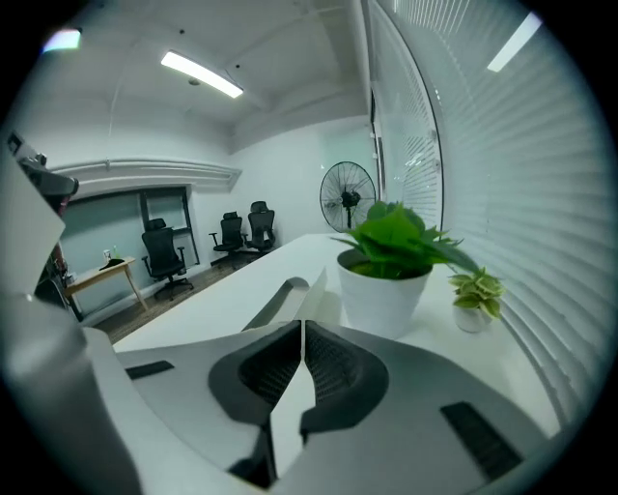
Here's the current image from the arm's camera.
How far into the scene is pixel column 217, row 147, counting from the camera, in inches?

About 97.7in

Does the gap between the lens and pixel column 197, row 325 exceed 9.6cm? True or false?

True

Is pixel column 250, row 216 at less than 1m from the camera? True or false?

False

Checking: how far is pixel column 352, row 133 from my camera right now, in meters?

About 1.951m

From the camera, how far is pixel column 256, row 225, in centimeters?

About 239.4cm

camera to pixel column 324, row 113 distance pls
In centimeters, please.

About 198.3cm

